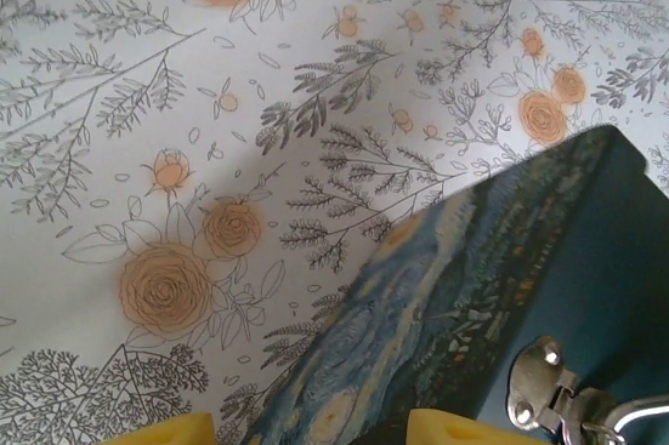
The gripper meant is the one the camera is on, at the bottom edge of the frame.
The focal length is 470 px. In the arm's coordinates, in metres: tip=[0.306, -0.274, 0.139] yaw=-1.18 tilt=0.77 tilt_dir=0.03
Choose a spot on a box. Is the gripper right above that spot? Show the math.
Box: at (457, 331)
Going straight down, the gripper lands at: (218, 406)
Offset right in the picture ≈ 0.045 m
Offset up in the picture ≈ 0.023 m
Picture right, in the arm's axes = (cos(yaw), sin(yaw)) = (cos(-1.18), sin(-1.18)) = (0.381, -0.925)
Picture up, in the arm's axes = (-sin(yaw), cos(yaw)) = (0.925, 0.381)
Move = offset right · picture right + offset up · picture up = 0.045 · (0.381, -0.925) + 0.023 · (0.925, 0.381) = (0.038, -0.033) m
Goal = tip + move = (0.306, -0.274) + (0.038, -0.033) = (0.344, -0.307) m
Distance to move = √(0.038² + (-0.033)²) = 0.050 m
Lined up (within 0.02 m)? 0.050 ≥ 0.02, so no
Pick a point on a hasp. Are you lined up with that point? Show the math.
Hasp: at (542, 386)
Going straight down, the gripper lands at: (218, 406)
Offset right in the picture ≈ 0.051 m
Offset up in the picture ≈ 0.008 m
Picture right, in the arm's axes = (cos(yaw), sin(yaw)) = (cos(-1.18), sin(-1.18)) = (0.381, -0.925)
Picture up, in the arm's axes = (-sin(yaw), cos(yaw)) = (0.925, 0.381)
Move = offset right · picture right + offset up · picture up = 0.051 · (0.381, -0.925) + 0.008 · (0.925, 0.381) = (0.027, -0.044) m
Goal = tip + move = (0.306, -0.274) + (0.027, -0.044) = (0.333, -0.318) m
Distance to move = √(0.027² + (-0.044)²) = 0.052 m
Lined up (within 0.02 m)? 0.052 ≥ 0.02, so no
